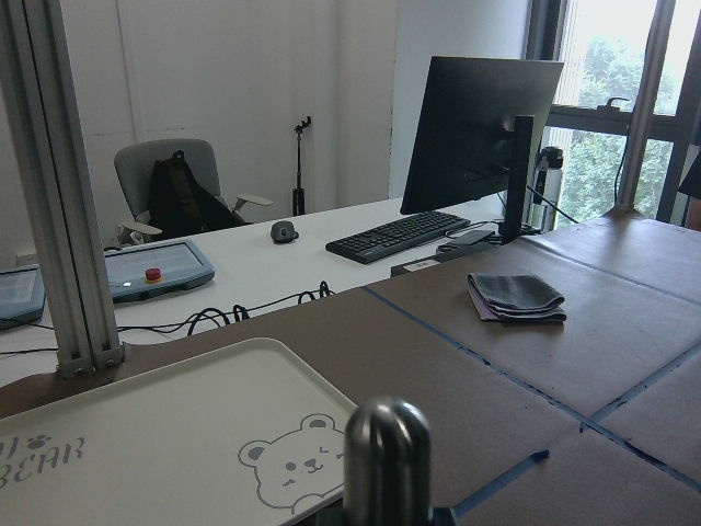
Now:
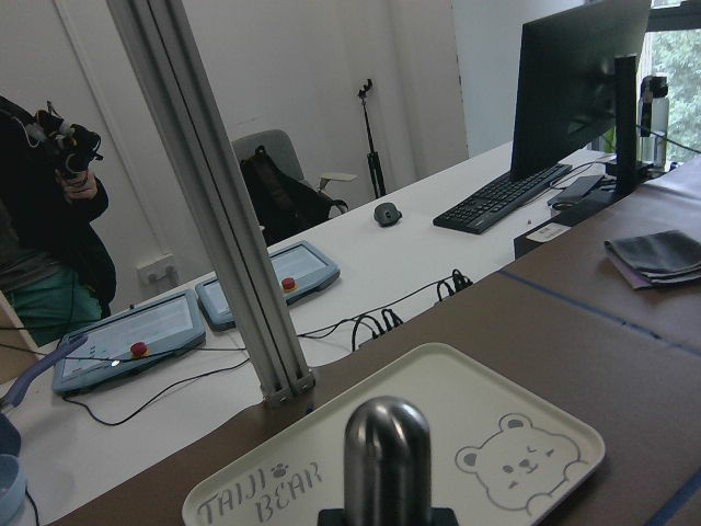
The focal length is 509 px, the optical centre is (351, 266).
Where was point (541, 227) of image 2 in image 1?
[420, 261]
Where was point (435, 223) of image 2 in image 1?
[327, 247]
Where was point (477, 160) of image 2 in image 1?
[385, 203]
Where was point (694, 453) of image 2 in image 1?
[487, 472]
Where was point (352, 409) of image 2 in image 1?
[153, 390]
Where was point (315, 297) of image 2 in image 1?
[181, 295]
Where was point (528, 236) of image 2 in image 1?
[405, 266]
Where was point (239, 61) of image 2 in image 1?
[179, 69]
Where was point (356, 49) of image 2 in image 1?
[300, 86]
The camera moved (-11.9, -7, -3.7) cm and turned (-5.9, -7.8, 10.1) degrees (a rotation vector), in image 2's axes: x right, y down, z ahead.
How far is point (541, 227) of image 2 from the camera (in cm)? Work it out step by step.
Same point in image 1: (420, 261)
Lens distortion: small
Corrected for the turn = (420, 261) rotated by (5.9, 7.8, -10.1) degrees = (486, 189)
Parallax in x = 486 - 541 = -55 px
Pixels from centre = 486 - 351 = 135 px
Depth = (focal length * move right - pixels from centre * move ahead) / parallax = (509 * (-11.9) - 135 * (-3.7)) / (-55) = (-6057.1 - (-499.5)) / (-55) = -5557.6 / (-55) = 101.0 cm
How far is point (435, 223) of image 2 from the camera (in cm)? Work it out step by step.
Same point in image 1: (327, 247)
Lens distortion: small
Corrected for the turn = (327, 247) rotated by (5.9, 7.8, -10.1) degrees = (389, 193)
Parallax in x = 389 - 435 = -46 px
Pixels from centre = 389 - 351 = 38 px
Depth = (focal length * move right - pixels from centre * move ahead) / parallax = (509 * (-11.9) - 38 * (-3.7)) / (-46) = (-6057.1 - (-140.6)) / (-46) = -5916.5 / (-46) = 128.6 cm
